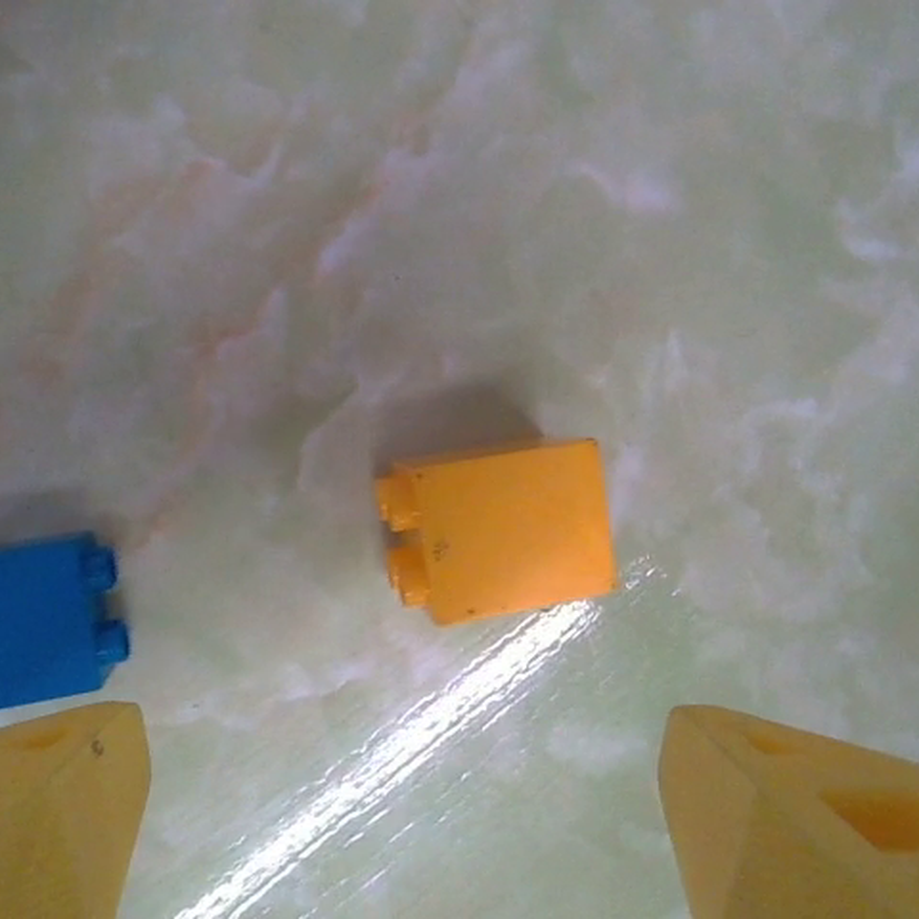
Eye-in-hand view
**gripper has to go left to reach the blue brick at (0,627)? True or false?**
true

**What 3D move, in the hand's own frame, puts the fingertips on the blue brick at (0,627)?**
left: 8.1 centimetres; down: 3.1 centimetres; forward: 4.5 centimetres

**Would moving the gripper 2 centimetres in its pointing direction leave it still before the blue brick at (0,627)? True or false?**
true

